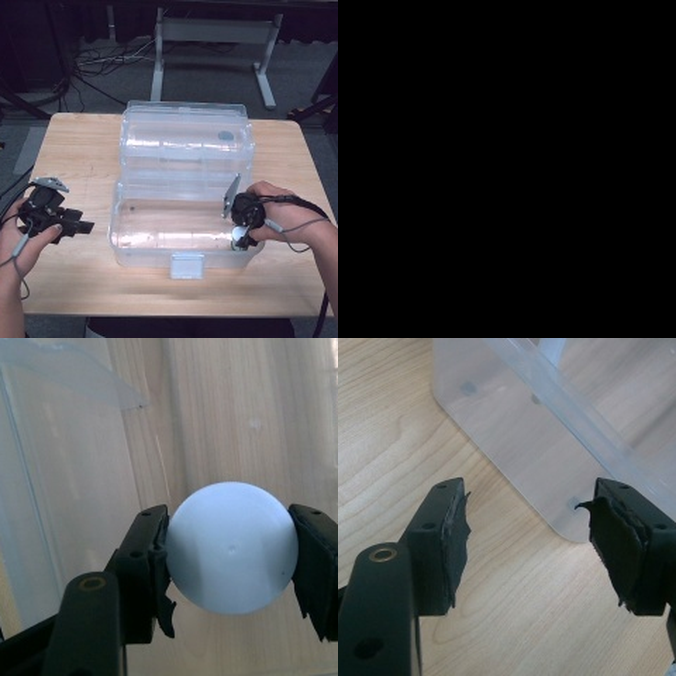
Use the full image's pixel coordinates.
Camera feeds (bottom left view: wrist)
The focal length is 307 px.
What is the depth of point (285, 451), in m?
0.160
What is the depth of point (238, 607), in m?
0.091
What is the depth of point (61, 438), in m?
0.163
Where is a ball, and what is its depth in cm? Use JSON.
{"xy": [231, 555], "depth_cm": 9.0}
